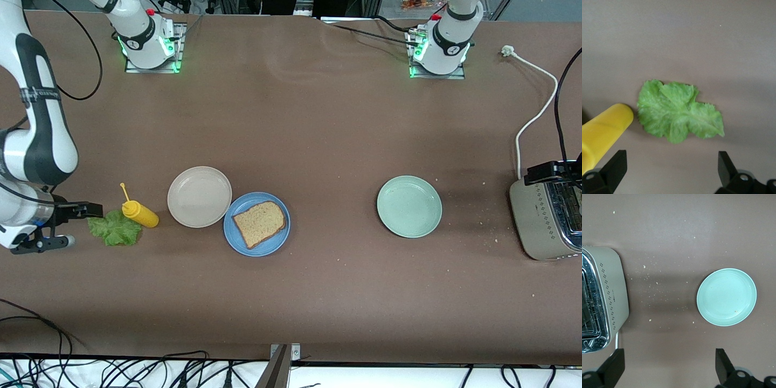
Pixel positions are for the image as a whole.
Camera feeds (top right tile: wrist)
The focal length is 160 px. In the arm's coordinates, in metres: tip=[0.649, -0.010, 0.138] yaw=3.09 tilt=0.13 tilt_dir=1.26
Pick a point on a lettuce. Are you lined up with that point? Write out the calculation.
Lettuce: at (677, 115)
Spot straight below the gripper: (679, 115)
Error right in the image ≈ -0.004 m
Error up in the image ≈ 0.001 m
Image right, in the arm's axes = (cos(yaw), sin(yaw)) = (cos(3.09), sin(3.09)) = (-0.999, 0.052)
Image up, in the arm's axes = (-sin(yaw), cos(yaw)) = (-0.052, -0.999)
Move = error right × image right + error up × image up = -0.004 × (-0.999, 0.052) + 0.001 × (-0.052, -0.999) = (0.004, -0.001) m
Target = tip + move = (0.649, -0.010) + (0.004, -0.001) = (0.653, -0.011) m
Length of the move = √(0.004² + (-0.001)²) = 0.004 m
Lined up (within 0.02 m)? 0.004 < 0.02, so yes
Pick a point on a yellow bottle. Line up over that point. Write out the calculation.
Yellow bottle: at (592, 139)
Spot straight below the gripper: (679, 115)
Error right in the image ≈ -0.092 m
Error up in the image ≈ 0.011 m (measured in the arm's xy plane; from this camera angle, the point appears below the landing spot)
Image right, in the arm's axes = (cos(yaw), sin(yaw)) = (cos(3.09), sin(3.09)) = (-0.999, 0.052)
Image up, in the arm's axes = (-sin(yaw), cos(yaw)) = (-0.052, -0.999)
Move = error right × image right + error up × image up = -0.092 × (-0.999, 0.052) + 0.011 × (-0.052, -0.999) = (0.091, -0.016) m
Target = tip + move = (0.649, -0.010) + (0.091, -0.016) = (0.740, -0.026) m
Length of the move = √(0.091² + (-0.016)²) = 0.092 m
Already lined up (within 0.02 m)? 0.092 ≥ 0.02, so no
